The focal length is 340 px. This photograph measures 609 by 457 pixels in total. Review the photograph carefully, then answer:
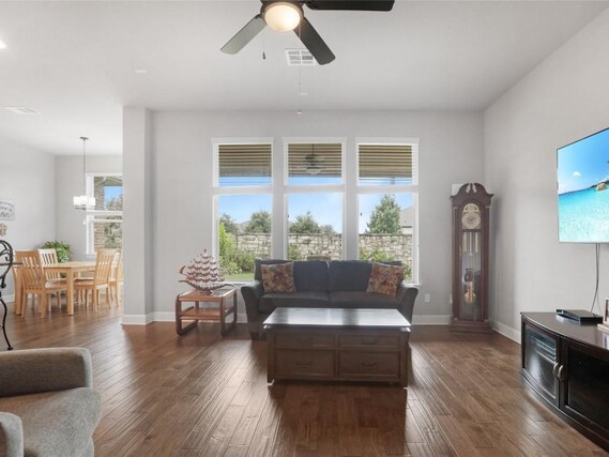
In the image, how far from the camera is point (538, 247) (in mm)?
3596

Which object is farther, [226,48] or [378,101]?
[378,101]

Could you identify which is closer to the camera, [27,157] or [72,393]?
[72,393]

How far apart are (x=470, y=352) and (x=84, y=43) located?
5013 mm

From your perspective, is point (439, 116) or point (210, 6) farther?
point (439, 116)

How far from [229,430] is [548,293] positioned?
130 inches

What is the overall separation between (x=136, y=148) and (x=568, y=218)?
5290 millimetres

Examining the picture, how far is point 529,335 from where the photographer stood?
2.76 meters

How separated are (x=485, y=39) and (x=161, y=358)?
4.46m

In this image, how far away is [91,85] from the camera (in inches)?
171

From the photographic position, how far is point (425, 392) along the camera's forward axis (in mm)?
2707

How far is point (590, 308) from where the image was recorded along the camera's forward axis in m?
2.87

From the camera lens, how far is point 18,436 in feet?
3.66

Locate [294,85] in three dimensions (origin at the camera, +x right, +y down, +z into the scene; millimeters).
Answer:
(-113, -1772, 4242)

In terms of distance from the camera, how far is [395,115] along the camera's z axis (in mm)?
5039

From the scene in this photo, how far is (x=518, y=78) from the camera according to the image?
392cm

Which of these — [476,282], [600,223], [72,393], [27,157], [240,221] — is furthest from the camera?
[27,157]

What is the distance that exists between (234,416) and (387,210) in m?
3.57

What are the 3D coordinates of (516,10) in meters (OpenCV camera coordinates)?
(1.75, -1.80, 2.75)

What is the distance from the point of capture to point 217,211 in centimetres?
533

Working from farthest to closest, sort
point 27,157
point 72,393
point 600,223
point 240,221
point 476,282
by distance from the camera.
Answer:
point 27,157, point 240,221, point 476,282, point 600,223, point 72,393

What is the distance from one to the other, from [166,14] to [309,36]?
55.1 inches

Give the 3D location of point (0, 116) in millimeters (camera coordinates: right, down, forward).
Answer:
(-4726, -1752, 5538)
